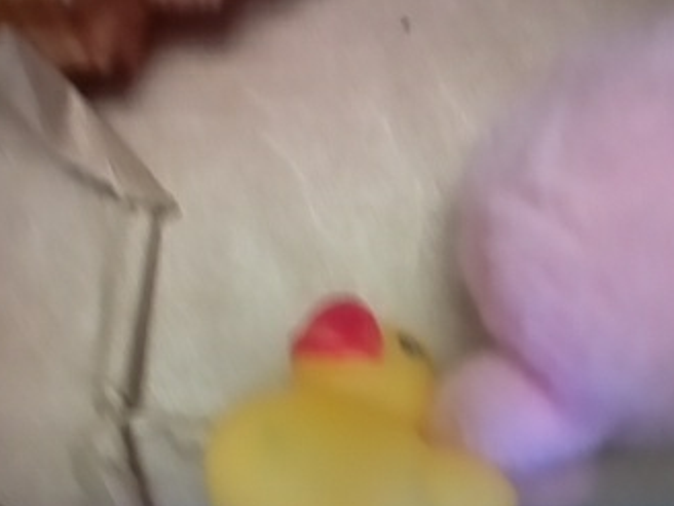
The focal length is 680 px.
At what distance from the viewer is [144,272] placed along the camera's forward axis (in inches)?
3.59

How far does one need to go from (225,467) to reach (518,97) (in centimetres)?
6.2

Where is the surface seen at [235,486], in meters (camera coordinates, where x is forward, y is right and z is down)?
(0.073, -0.011, 0.026)

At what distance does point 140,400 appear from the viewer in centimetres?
8.9

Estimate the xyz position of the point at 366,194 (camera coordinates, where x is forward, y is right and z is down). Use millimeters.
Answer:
(94, 4, -8)

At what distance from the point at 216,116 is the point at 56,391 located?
0.04 metres

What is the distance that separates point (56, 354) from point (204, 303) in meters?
0.02

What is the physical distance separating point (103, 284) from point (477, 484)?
0.06 m

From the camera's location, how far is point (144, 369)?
90 mm

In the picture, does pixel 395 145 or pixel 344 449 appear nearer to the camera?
pixel 344 449

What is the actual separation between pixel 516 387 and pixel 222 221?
46 mm

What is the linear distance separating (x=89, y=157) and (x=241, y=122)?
0.069ft

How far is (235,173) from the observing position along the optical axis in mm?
95

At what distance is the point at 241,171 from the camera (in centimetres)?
9.5

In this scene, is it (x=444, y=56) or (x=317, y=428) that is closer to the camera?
(x=317, y=428)

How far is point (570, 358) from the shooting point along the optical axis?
63 millimetres

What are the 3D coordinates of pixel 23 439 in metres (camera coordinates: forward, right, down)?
(0.087, -0.043, 0.025)

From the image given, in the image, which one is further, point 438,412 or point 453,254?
point 453,254

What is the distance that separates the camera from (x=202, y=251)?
9.3 centimetres

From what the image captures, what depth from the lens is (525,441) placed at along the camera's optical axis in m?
0.07

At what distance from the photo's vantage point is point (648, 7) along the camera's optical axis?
0.10 meters
